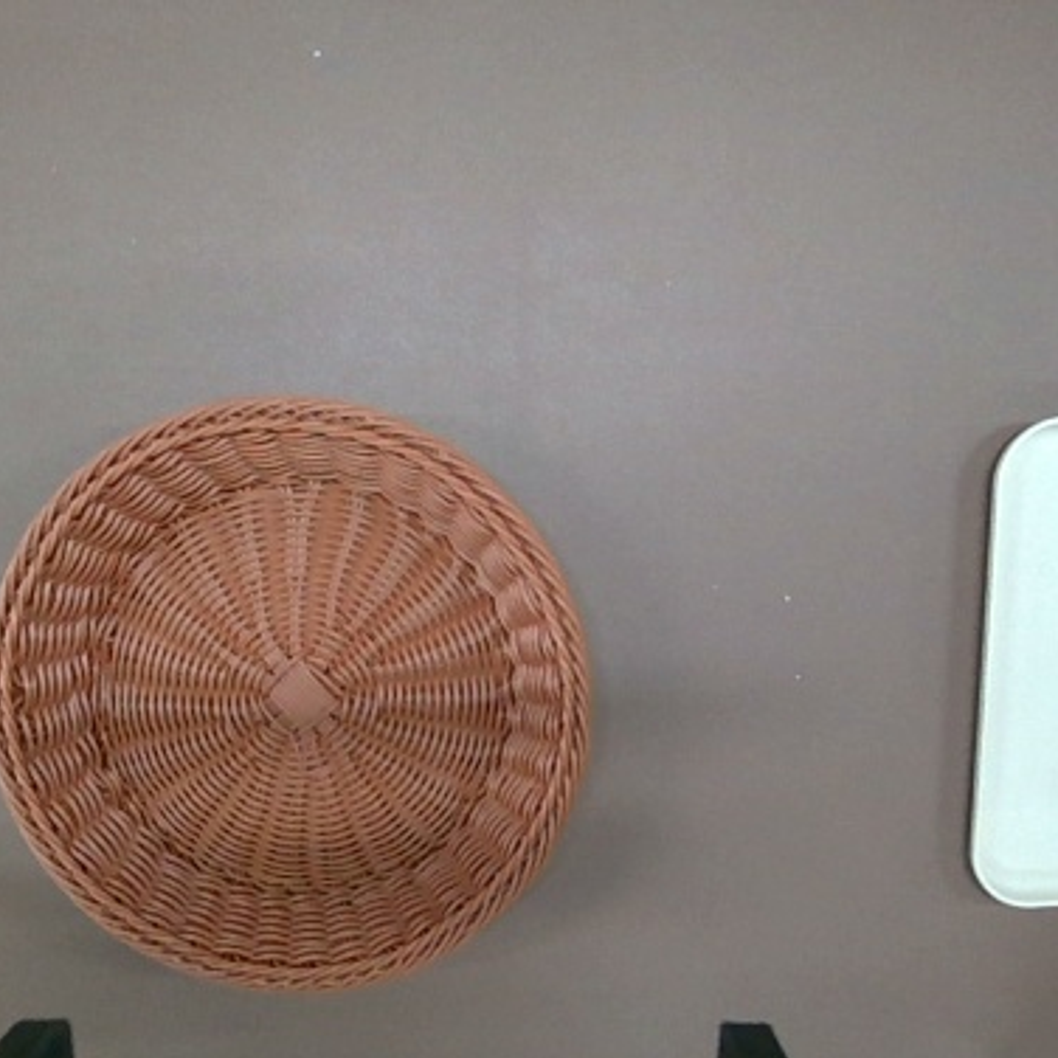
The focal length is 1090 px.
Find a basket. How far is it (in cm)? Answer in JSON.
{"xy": [288, 682], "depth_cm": 56.9}
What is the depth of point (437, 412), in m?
0.557
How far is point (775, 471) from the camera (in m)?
0.567
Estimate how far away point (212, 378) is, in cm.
55.1
